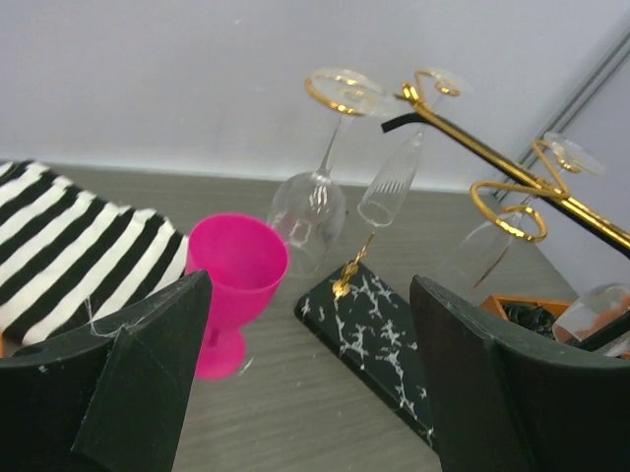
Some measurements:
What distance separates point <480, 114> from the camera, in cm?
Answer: 74.9 cm.
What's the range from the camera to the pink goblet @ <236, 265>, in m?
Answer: 0.369 m.
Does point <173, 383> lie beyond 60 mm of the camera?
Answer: Yes.
